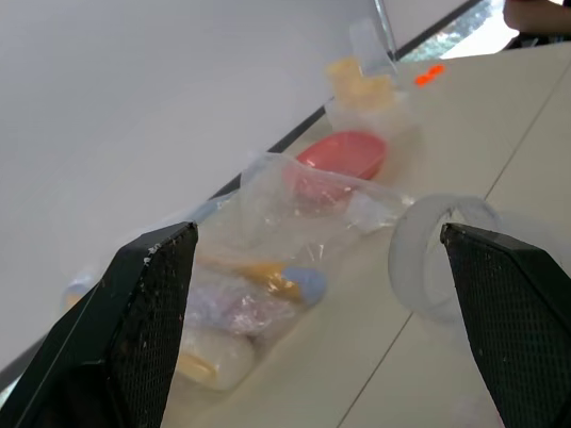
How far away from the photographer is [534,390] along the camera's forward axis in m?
0.07

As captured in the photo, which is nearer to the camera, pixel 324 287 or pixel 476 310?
pixel 476 310

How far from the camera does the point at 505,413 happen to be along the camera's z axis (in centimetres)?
7.8

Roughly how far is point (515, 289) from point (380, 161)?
1.627ft

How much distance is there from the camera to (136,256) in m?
0.07

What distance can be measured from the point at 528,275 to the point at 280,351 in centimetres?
34.9

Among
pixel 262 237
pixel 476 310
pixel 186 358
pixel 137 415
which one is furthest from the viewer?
pixel 262 237

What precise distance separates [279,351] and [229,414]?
7.0 cm

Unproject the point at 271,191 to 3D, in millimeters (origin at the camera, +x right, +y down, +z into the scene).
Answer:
(-19, -30, 541)

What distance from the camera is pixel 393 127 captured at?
0.59 meters

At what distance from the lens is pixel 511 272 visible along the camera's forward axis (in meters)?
0.08

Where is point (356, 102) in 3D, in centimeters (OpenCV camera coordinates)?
(10.3, -16.4, 61.3)

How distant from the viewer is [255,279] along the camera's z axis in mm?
425

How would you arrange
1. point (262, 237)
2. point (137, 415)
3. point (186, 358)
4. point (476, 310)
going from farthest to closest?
point (262, 237) → point (186, 358) → point (476, 310) → point (137, 415)

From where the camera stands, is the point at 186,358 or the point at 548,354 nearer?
the point at 548,354

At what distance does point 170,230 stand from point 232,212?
46.5cm

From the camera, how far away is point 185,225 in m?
0.10

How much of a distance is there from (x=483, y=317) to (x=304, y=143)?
2.156 feet

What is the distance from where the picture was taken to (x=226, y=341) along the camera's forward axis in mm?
374

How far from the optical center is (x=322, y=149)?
0.61 m

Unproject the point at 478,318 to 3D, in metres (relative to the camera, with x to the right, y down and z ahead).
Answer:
(0.041, 0.022, 0.089)

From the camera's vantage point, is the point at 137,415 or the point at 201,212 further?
the point at 201,212
